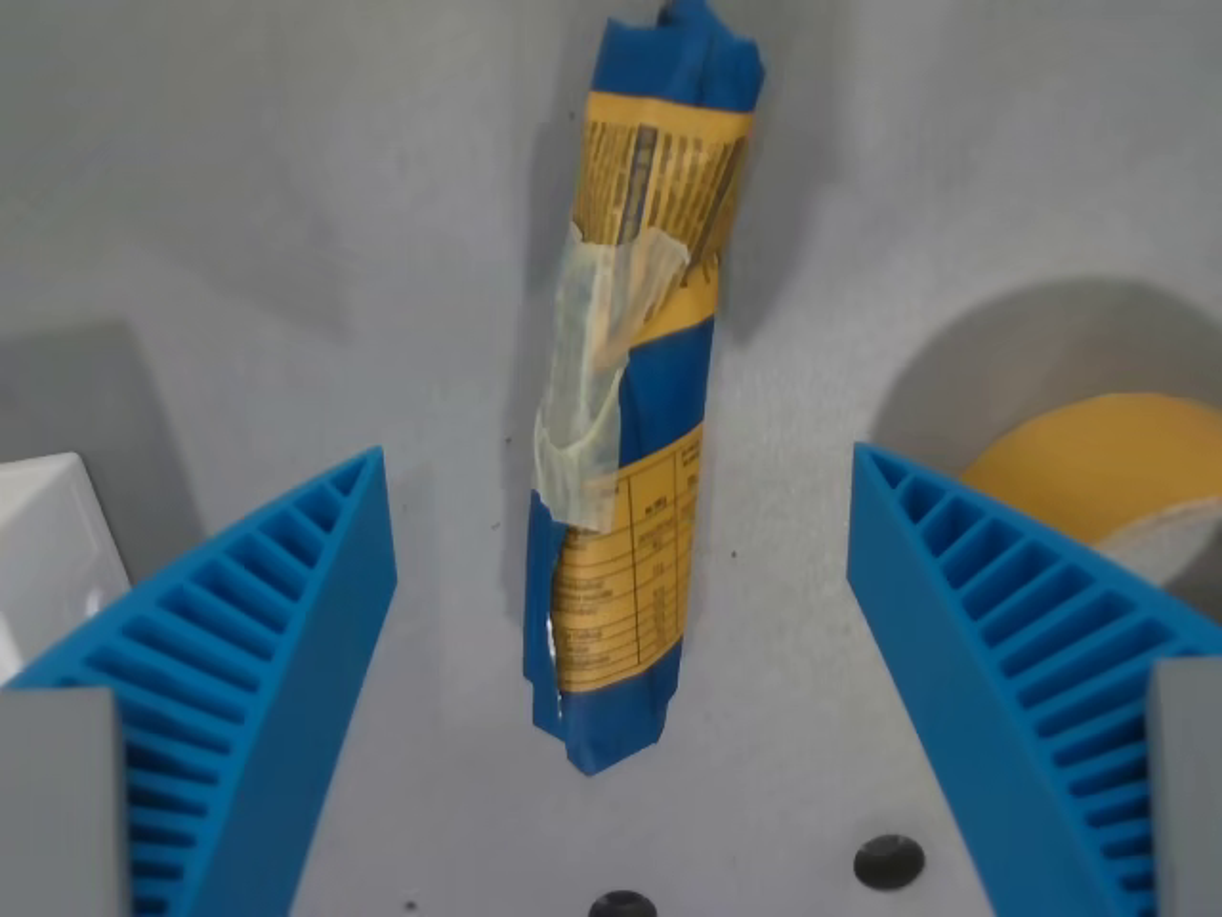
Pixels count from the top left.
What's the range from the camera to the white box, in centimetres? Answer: 23.9
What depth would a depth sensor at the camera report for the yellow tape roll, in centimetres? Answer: 22.7
